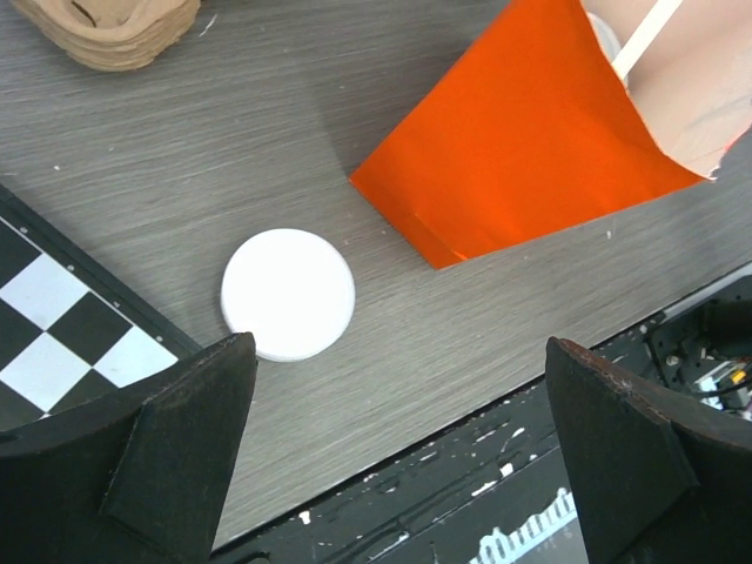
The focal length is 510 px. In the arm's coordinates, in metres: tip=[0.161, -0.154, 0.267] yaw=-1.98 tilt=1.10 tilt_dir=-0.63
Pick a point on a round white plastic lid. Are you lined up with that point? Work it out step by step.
Round white plastic lid: pixel (288, 288)
Spot straight below the gripper: (278, 363)
Error right in the picture: about 0.004 m
Error up in the picture: about 0.052 m
Picture right, in the arm's axes = (cos(yaw), sin(yaw)) = (cos(-1.98), sin(-1.98)) = (-0.398, -0.917)
Picture up, in the arm's axes = (-sin(yaw), cos(yaw)) = (0.917, -0.398)
Move = error right * picture right + error up * picture up = 0.004 * (-0.398, -0.917) + 0.052 * (0.917, -0.398) = (0.046, -0.024) m
Target = tip + move = (0.161, -0.154) + (0.046, -0.024) = (0.207, -0.178) m
Distance to move = sqrt(0.046^2 + (-0.024)^2) = 0.052 m
Lined up (within 0.02 m)? 0.052 >= 0.02, so no
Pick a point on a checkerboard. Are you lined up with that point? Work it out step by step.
Checkerboard: pixel (25, 346)
Spot straight below the gripper: (278, 363)
Error right in the picture: about -0.151 m
Error up in the picture: about 0.010 m
Picture right, in the arm's axes = (cos(yaw), sin(yaw)) = (cos(-1.98), sin(-1.98)) = (-0.398, -0.917)
Picture up, in the arm's axes = (-sin(yaw), cos(yaw)) = (0.917, -0.398)
Move = error right * picture right + error up * picture up = -0.151 * (-0.398, -0.917) + 0.010 * (0.917, -0.398) = (0.069, 0.134) m
Target = tip + move = (0.161, -0.154) + (0.069, 0.134) = (0.230, -0.020) m
Distance to move = sqrt(0.069^2 + 0.134^2) = 0.151 m
Lined up (within 0.02 m)? 0.151 >= 0.02, so no
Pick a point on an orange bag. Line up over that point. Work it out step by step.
Orange bag: pixel (523, 153)
Spot straight below the gripper: (278, 363)
Error right in the picture: about 0.101 m
Error up in the picture: about 0.108 m
Picture right, in the arm's axes = (cos(yaw), sin(yaw)) = (cos(-1.98), sin(-1.98)) = (-0.398, -0.917)
Picture up, in the arm's axes = (-sin(yaw), cos(yaw)) = (0.917, -0.398)
Move = error right * picture right + error up * picture up = 0.101 * (-0.398, -0.917) + 0.108 * (0.917, -0.398) = (0.059, -0.136) m
Target = tip + move = (0.161, -0.154) + (0.059, -0.136) = (0.220, -0.290) m
Distance to move = sqrt(0.059^2 + (-0.136)^2) = 0.148 m
Lined up already (within 0.02 m)? 0.148 >= 0.02, so no
